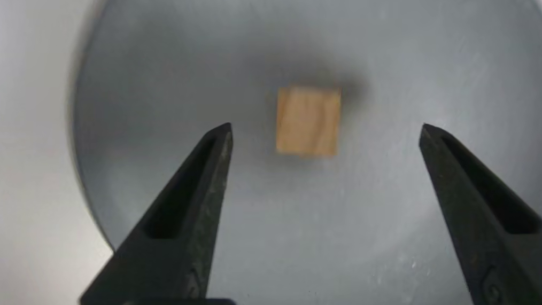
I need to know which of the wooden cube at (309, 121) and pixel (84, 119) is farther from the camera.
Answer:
Pixel (84, 119).
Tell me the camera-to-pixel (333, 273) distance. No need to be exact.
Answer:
21 centimetres.
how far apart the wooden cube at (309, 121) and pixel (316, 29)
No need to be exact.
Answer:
5 centimetres.
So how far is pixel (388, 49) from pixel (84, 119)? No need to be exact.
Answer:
17 centimetres.
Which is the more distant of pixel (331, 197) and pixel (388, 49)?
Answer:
Pixel (331, 197).
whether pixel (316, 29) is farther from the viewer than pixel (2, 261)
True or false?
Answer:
False.
